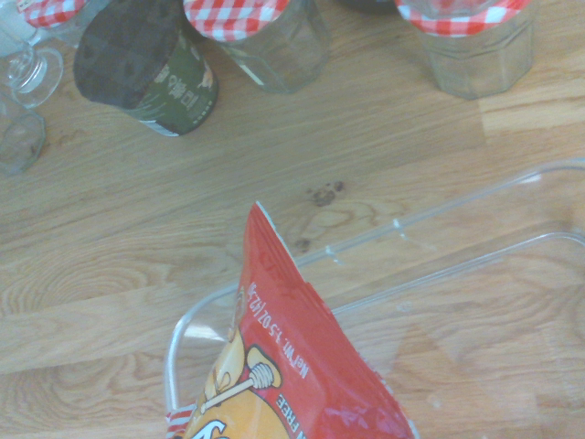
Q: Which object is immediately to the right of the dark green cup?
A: A glass jar with a red and white checkered lid is immediately to the right of the dark green cup.
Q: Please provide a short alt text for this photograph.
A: A red snack bag and a clear container are seen on a wooden surface, with glass jars and a dark green cup behind them.
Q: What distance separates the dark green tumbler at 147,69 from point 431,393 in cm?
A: 29.1 cm
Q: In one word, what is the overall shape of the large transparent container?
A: Rectangular
